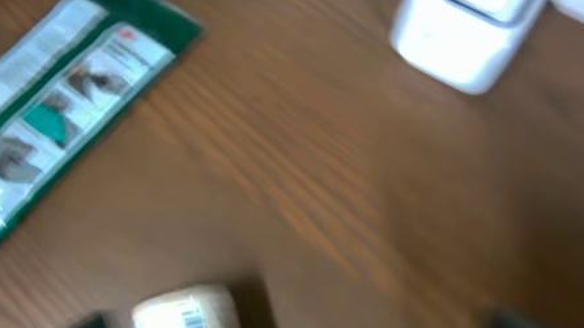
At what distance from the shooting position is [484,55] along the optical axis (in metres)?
0.358

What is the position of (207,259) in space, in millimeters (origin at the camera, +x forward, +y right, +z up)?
(333, -67, -76)

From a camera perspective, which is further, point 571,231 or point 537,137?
point 537,137

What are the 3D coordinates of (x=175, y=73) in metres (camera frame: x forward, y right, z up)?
(0.408, -0.110, 0.085)

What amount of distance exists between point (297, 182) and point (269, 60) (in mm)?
129

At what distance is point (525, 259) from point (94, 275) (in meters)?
0.342

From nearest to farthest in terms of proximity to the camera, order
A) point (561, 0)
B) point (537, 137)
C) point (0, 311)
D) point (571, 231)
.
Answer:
point (0, 311) < point (571, 231) < point (537, 137) < point (561, 0)

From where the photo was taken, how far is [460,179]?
1.184 feet

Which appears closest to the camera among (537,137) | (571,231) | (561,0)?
(571,231)

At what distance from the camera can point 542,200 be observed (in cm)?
35.3

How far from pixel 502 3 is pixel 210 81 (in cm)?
25.9

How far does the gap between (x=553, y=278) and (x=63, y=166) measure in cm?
40.9

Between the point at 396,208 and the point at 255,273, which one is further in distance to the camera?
the point at 396,208

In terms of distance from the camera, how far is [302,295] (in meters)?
0.321

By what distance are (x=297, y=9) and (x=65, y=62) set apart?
228mm

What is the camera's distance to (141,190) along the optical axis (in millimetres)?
358

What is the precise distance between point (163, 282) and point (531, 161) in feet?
1.067

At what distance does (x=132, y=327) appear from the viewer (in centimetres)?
31.1

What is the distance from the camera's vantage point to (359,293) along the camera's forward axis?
0.321 meters

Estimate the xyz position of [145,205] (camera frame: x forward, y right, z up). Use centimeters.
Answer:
(35.2, -12.2, -3.5)

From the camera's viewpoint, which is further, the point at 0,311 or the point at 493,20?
the point at 493,20

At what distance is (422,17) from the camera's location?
0.371 meters

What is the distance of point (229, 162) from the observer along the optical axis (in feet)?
1.210
